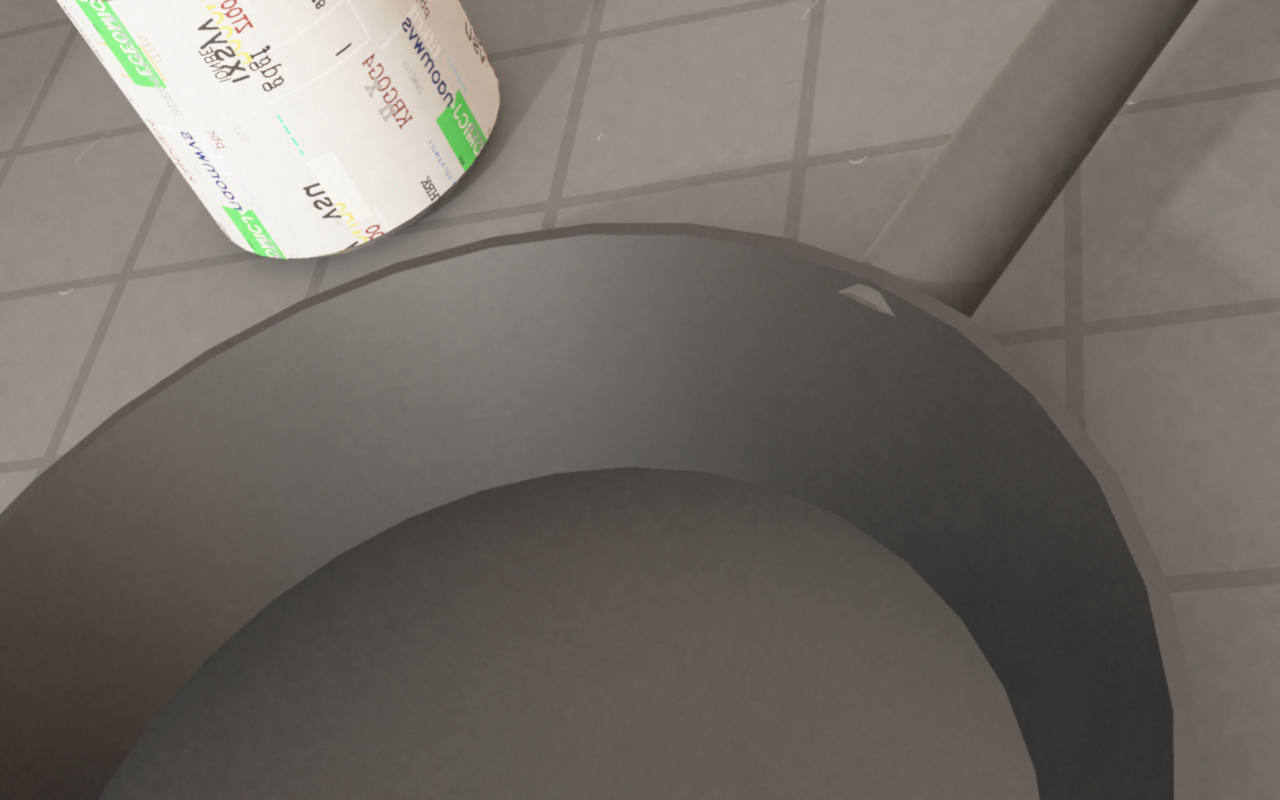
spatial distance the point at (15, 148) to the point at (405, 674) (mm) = 257
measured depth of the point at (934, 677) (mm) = 315
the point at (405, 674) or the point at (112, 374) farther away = point at (112, 374)
